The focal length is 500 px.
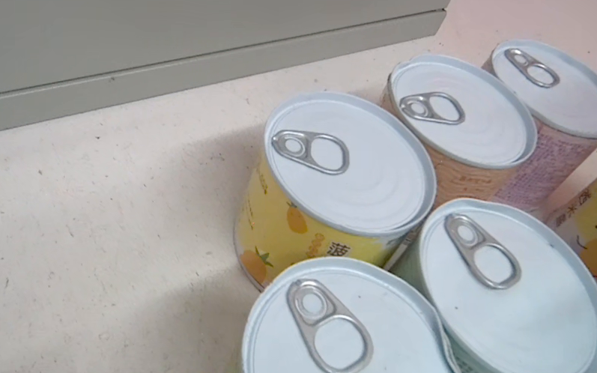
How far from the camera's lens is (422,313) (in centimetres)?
17.9

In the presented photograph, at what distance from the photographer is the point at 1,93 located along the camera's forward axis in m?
0.233

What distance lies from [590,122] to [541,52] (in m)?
0.055

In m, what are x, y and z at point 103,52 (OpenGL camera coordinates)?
(-0.102, 0.065, -0.252)

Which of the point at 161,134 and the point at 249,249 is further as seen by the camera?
the point at 161,134

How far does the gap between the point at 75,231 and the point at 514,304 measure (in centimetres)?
18.5

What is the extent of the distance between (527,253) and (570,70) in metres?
0.153

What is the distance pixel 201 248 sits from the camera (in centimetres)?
23.9

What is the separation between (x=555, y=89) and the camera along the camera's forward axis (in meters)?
0.302

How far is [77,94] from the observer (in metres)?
0.257

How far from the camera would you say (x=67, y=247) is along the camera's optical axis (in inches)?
8.51

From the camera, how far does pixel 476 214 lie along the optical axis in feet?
0.715

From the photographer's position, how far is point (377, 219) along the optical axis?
0.657ft

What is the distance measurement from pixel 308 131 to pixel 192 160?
0.081m

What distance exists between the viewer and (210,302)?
223 mm

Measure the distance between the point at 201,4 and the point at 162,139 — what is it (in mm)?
71

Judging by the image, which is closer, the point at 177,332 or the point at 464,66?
the point at 177,332

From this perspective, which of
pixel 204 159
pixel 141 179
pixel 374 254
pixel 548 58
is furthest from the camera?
pixel 548 58

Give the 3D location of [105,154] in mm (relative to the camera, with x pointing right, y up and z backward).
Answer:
(-103, 15, -254)

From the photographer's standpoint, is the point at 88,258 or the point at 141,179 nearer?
the point at 88,258

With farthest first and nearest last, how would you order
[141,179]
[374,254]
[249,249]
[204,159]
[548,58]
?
[548,58], [204,159], [141,179], [249,249], [374,254]

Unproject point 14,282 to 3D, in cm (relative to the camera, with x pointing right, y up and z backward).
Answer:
(-12.1, -3.8, -19.8)
